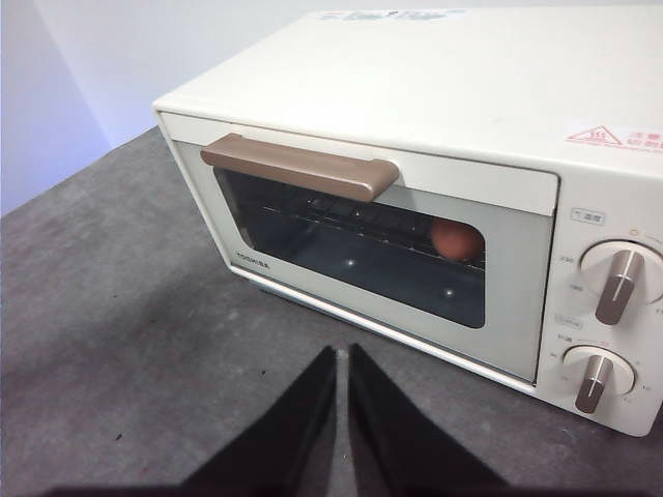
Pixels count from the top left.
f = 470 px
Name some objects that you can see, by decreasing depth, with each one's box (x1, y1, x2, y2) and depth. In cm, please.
red round fruit: [430, 217, 484, 261], 28.7 cm
white toaster oven: [154, 5, 663, 436], 23.1 cm

